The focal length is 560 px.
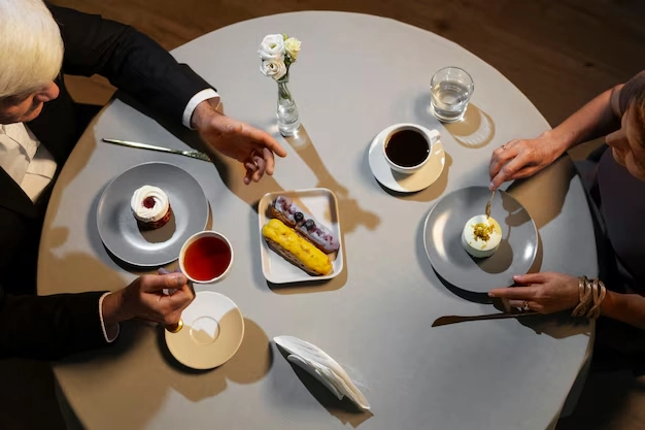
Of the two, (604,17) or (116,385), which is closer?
(116,385)

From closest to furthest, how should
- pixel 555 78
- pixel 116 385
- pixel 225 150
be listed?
pixel 116 385 < pixel 225 150 < pixel 555 78

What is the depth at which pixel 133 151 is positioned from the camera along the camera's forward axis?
1588 mm

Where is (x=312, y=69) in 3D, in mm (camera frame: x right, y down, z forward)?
(-29, -430, 1667)

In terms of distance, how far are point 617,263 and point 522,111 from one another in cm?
53

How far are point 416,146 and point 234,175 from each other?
504 mm

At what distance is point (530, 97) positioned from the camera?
106 inches

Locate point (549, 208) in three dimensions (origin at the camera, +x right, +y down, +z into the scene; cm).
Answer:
(60, -2, 148)

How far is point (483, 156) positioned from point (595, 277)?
0.42 meters

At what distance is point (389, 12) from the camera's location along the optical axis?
2.87m

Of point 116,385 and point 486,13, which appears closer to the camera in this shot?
point 116,385

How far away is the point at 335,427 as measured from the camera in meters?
1.29

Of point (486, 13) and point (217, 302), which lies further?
point (486, 13)

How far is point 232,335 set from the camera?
1368mm

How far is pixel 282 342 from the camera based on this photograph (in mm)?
1316

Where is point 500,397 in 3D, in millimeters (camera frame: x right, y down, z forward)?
(414, 425, 1312)

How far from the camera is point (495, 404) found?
1.31 m

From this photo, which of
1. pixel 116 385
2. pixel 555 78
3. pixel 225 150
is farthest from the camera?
pixel 555 78

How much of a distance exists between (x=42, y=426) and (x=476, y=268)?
175 cm

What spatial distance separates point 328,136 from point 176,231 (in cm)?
49

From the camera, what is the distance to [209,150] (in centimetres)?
159

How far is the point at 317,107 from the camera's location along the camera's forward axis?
63.7 inches

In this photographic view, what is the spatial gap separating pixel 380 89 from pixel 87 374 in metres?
1.09
